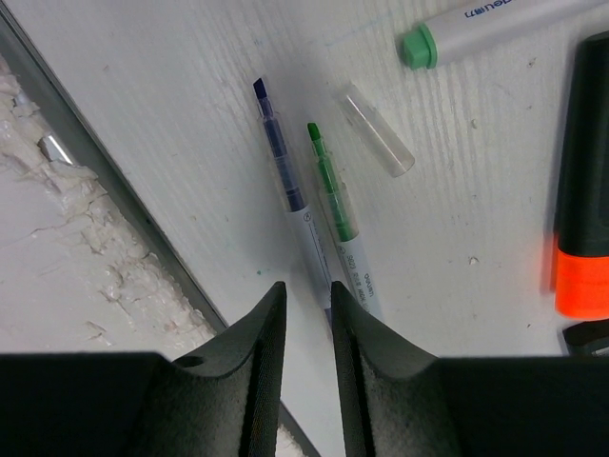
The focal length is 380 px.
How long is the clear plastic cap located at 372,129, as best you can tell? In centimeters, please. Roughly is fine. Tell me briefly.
Looks like 3 centimetres.
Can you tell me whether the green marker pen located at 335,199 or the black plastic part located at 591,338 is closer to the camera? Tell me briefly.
the green marker pen
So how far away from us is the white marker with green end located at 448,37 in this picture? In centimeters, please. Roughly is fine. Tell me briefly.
Estimated at 10 centimetres.
